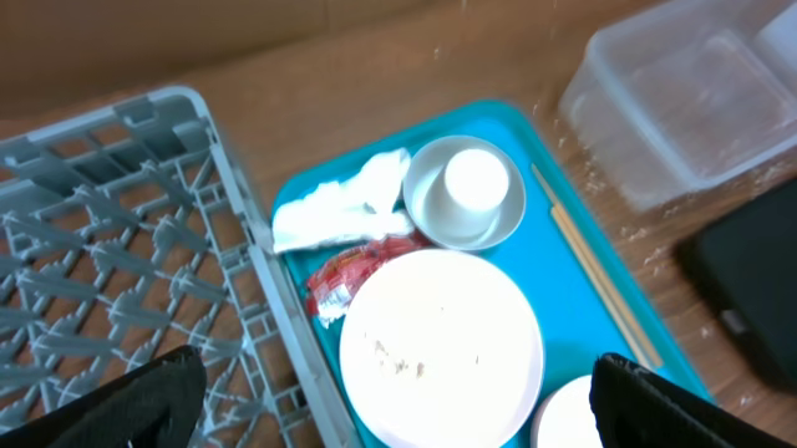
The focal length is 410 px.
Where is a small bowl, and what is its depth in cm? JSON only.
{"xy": [421, 181], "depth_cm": 40.1}
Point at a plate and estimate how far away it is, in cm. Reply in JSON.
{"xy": [441, 340], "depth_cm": 38.2}
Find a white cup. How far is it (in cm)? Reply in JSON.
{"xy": [471, 182], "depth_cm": 35.1}
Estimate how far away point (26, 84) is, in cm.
41.2
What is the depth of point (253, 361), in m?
0.362
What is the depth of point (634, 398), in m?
0.079
